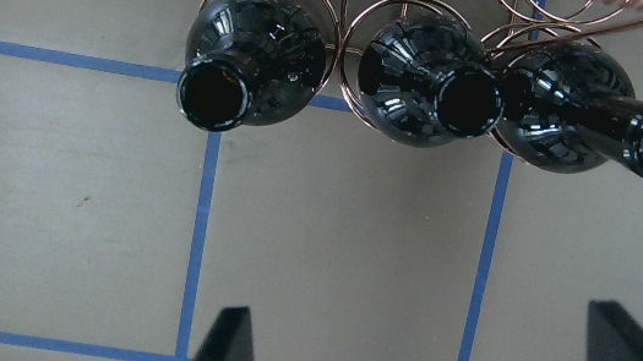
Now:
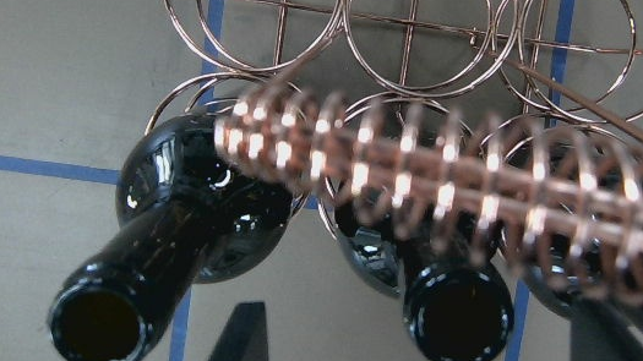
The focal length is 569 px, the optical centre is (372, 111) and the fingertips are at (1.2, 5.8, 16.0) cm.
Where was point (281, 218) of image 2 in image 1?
[315, 80]
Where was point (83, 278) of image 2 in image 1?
[197, 62]
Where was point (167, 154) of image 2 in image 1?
[225, 19]
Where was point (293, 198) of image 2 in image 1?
[323, 64]
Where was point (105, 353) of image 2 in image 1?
[215, 117]
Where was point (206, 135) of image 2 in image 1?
[256, 4]
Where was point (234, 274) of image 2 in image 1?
[272, 121]
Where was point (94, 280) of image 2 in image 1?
[206, 61]
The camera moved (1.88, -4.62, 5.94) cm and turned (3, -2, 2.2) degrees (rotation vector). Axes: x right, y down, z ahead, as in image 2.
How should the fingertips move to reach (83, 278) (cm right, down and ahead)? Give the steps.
Same point in image 1: (197, 62)
Lens distortion: small
Corrected for the turn = (197, 62) rotated by (-3, 2, -2.2) degrees = (218, 99)
Shift in y = 99 - 278 = -179 px
Pixels from centre = 99 - 111 = -12 px
Depth = (focal length · move down - pixels from centre · move ahead) / shift = (569 · (-4.62) - (-12) · 5.94) / (-179) = (-2628.78 - (-71.28)) / (-179) = -2557.5 / (-179) = 14.3 cm
Right of the camera = (x - centre x) · depth / focal length = (83 - 372) · 14.3 / 569 = -7.3 cm
Down from the camera = (y - centre y) · depth / focal length = (278 - 111) · 14.3 / 569 = 4.2 cm
Offset = (right, down, depth) - fingertips = (-7.3, 4.2, 14.3) - (1.2, 5.8, 16.0) = (-8.5, -1.6, -1.7) cm
Would closing now pinch that exact spot? no
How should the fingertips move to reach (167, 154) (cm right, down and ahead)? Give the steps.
Same point in image 1: (225, 19)
Lens distortion: small
Corrected for the turn = (225, 19) rotated by (-3, 2, -2.2) degrees = (244, 55)
Shift in y = 55 - 154 = -99 px
Pixels from centre = 55 - 111 = -56 px
Depth = (focal length · move down - pixels from centre · move ahead) / shift = (569 · (-4.62) - (-56) · 5.94) / (-99) = (-2628.78 - (-332.64)) / (-99) = -2296.14 / (-99) = 23.2 cm
Right of the camera = (x - centre x) · depth / focal length = (167 - 372) · 23.2 / 569 = -8.4 cm
Down from the camera = (y - centre y) · depth / focal length = (154 - 111) · 23.2 / 569 = 1.8 cm
Offset = (right, down, depth) - fingertips = (-8.4, 1.8, 23.2) - (1.2, 5.8, 16.0) = (-9.6, -4.0, 7.2) cm
Would closing now pinch that exact spot? no
